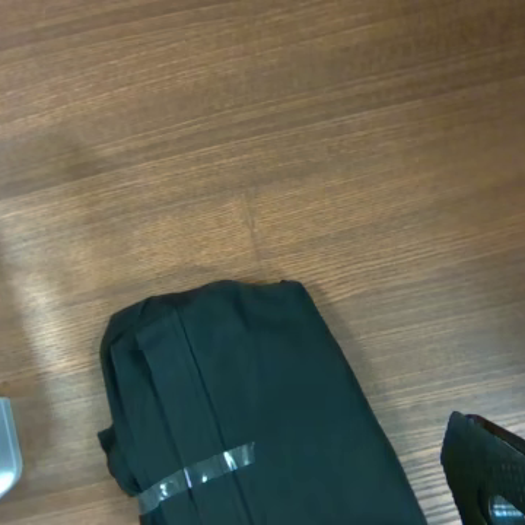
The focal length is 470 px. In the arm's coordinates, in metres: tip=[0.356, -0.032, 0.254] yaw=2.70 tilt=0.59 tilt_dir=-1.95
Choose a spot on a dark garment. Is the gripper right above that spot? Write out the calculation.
Dark garment: at (226, 371)
Going straight down, the gripper lands at: (240, 366)
Error right in the image ~ -0.009 m
Error up in the image ~ -0.002 m
Image right, in the arm's axes = (cos(yaw), sin(yaw)) = (cos(2.70), sin(2.70)) = (-0.904, 0.427)
Image up, in the arm's axes = (-sin(yaw), cos(yaw)) = (-0.427, -0.904)
Move = error right * image right + error up * image up = -0.009 * (-0.904, 0.427) + (-0.002) * (-0.427, -0.904) = (0.009, -0.002) m
New position = tip + move = (0.356, -0.032) + (0.009, -0.002) = (0.365, -0.034) m
Length of the move = sqrt(0.009**2 + (-0.002)**2) = 0.009 m
Lined up (within 0.02 m)? 0.009 < 0.02, so yes
